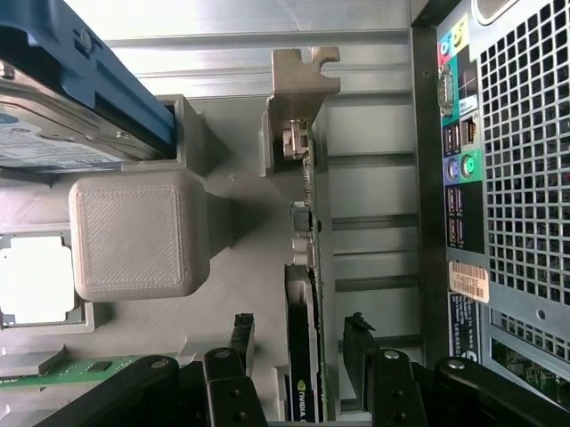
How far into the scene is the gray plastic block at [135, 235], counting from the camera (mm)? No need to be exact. Around 78 mm
